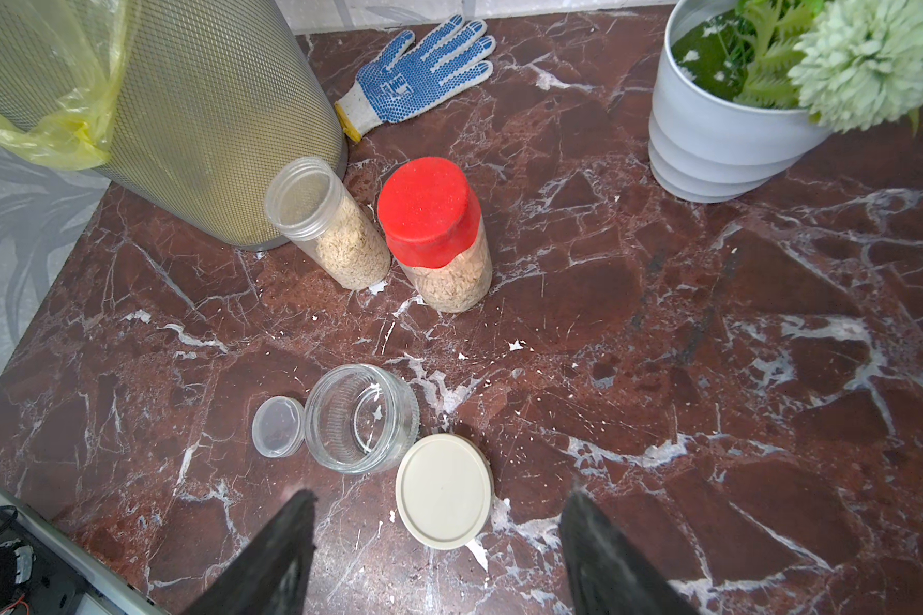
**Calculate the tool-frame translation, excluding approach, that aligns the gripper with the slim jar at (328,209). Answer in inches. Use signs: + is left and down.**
3.5, -1.1

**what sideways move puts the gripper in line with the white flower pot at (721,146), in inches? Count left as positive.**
-7.6

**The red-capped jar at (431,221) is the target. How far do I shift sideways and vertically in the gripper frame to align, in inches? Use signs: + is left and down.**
0.2, -1.3

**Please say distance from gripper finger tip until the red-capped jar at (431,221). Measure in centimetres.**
16.9

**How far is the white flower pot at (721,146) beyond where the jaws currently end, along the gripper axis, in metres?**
0.199

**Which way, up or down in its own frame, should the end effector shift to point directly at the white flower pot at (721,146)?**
up

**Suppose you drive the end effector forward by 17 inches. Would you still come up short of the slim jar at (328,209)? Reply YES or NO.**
NO

